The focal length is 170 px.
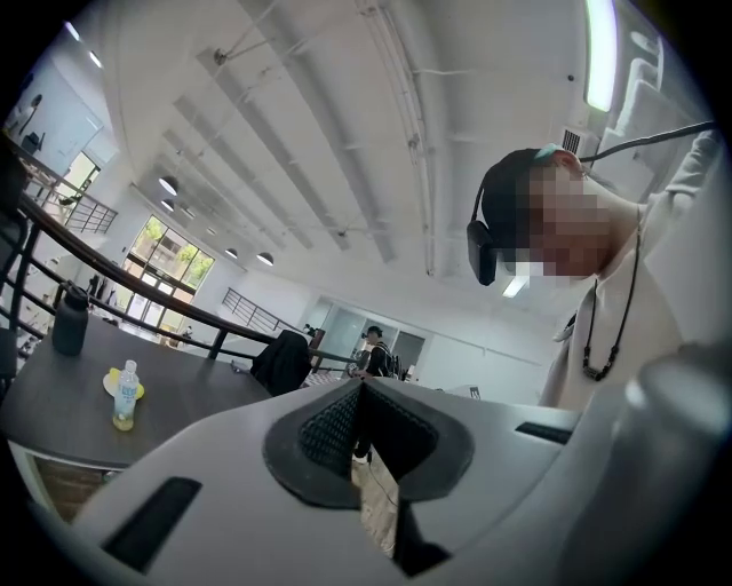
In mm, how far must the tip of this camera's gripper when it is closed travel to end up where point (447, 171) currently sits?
2077

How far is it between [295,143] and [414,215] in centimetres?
197.9

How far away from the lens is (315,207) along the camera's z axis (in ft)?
9.318

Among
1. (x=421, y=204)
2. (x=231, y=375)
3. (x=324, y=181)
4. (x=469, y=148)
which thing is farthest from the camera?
(x=324, y=181)

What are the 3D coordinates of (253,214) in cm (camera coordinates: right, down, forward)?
(-268.1, -189.5, 356.0)

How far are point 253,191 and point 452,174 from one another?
338.1 cm

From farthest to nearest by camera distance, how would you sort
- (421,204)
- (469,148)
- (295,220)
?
(295,220) > (421,204) > (469,148)

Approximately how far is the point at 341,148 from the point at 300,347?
7.168 feet

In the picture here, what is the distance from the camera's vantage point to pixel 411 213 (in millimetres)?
2304

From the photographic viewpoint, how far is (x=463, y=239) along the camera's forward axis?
7.082 ft

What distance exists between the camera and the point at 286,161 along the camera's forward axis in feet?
6.992

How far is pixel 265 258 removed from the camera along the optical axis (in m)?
3.600

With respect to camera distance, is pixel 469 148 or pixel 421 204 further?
pixel 421 204

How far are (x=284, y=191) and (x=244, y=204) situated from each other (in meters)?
1.453

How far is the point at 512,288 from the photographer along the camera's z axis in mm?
1672

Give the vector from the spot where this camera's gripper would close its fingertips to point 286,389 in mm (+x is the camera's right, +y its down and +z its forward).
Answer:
(-537, 610, 922)

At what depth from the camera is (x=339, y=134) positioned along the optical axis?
1.567 m

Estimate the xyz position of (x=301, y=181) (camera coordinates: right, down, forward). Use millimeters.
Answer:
(-1022, -1817, 2442)

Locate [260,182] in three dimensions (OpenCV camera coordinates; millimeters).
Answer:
(-1991, -2115, 2689)

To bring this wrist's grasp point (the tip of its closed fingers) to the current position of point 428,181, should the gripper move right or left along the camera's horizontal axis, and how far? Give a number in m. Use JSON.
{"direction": "right", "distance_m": 0.663}

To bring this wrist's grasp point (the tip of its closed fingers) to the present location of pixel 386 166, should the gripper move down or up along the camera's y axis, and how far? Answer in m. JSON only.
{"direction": "up", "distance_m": 1.569}

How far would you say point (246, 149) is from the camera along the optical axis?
1.991 metres

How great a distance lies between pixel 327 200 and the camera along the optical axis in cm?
274.4

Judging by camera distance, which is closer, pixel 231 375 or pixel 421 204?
pixel 231 375

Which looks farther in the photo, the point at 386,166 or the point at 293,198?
the point at 293,198

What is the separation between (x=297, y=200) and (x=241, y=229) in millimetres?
2517

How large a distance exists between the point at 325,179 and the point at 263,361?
2.554 metres
